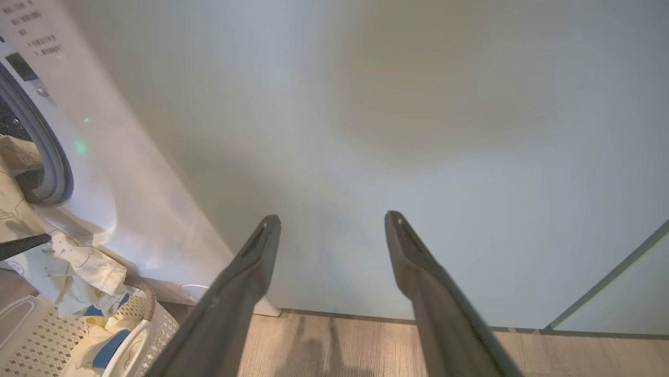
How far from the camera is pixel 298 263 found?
1.033 ft

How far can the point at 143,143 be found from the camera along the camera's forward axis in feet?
0.682

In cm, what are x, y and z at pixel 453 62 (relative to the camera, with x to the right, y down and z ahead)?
(6.3, -6.9, 13.5)

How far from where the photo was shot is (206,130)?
0.188 meters

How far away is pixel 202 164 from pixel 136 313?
18.14 inches

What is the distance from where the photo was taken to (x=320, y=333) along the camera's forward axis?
47.0cm

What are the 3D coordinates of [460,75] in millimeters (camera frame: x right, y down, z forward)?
(69, -64, 139)

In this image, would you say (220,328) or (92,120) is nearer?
(220,328)

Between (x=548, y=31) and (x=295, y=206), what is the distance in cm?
20.6

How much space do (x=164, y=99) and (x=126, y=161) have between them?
94mm

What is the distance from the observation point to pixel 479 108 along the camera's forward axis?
151mm

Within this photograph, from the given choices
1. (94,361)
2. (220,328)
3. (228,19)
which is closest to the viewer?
(220,328)

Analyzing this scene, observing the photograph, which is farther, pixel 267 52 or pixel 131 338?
pixel 131 338

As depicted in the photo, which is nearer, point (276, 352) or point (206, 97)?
point (206, 97)

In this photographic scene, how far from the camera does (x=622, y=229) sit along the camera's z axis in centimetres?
20.6

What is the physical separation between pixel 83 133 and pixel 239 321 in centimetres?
25.2

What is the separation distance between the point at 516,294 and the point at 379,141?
0.273 m

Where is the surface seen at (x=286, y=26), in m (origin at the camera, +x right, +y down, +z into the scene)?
(-0.026, -0.087, 0.133)

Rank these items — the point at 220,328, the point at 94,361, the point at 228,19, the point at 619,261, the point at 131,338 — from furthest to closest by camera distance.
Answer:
1. the point at 94,361
2. the point at 131,338
3. the point at 619,261
4. the point at 228,19
5. the point at 220,328

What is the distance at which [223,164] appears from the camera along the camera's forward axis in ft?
0.693

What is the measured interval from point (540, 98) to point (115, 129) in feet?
0.993

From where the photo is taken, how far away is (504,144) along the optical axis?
166 mm

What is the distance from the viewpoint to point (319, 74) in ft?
0.488
